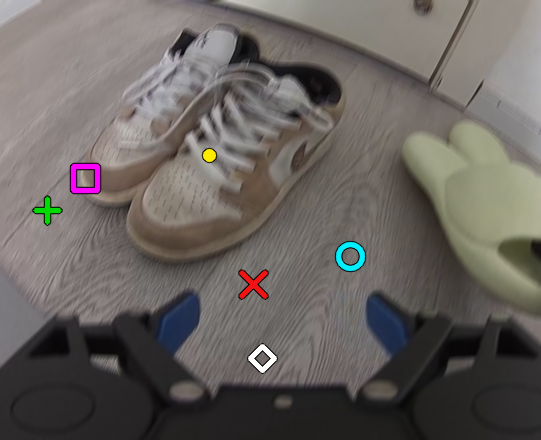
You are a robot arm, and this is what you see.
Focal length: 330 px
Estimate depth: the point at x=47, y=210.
about 27.3 cm
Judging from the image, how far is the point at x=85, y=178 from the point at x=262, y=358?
about 21.6 cm
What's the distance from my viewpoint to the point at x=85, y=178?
about 26.3 cm
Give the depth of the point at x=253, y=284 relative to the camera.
about 26.8 cm
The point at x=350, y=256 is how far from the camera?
about 29.5 cm
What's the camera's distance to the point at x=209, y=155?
about 26.1 cm
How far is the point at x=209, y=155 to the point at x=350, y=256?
about 15.4 cm
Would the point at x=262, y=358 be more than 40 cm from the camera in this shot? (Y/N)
N
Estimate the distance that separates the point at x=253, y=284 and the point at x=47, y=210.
about 21.7 cm
